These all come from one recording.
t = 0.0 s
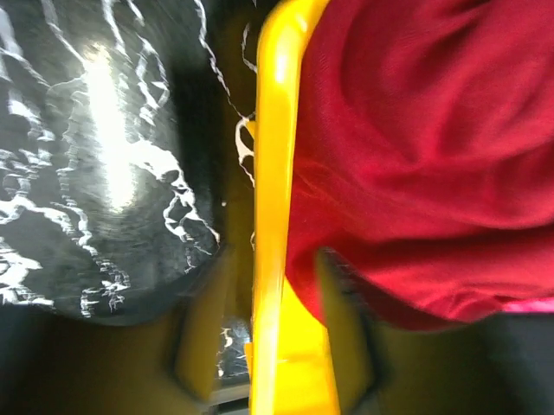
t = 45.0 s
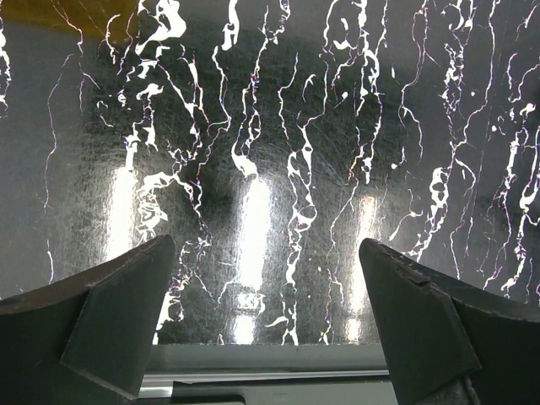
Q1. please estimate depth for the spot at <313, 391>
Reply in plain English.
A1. Approximately 34.6 cm.

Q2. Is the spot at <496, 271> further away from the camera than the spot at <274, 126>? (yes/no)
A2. Yes.

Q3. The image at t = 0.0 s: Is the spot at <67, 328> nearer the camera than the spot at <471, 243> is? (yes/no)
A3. Yes.

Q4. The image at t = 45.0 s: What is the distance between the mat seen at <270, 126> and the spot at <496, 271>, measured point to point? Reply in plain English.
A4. About 32.3 cm apart.

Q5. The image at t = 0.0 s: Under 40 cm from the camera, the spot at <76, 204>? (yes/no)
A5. Yes.

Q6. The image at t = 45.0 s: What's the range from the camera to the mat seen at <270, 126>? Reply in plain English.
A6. The mat seen at <270, 126> sits about 30.9 cm away.

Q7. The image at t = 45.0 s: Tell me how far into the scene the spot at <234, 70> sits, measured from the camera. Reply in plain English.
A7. Somewhere near 29.6 cm.

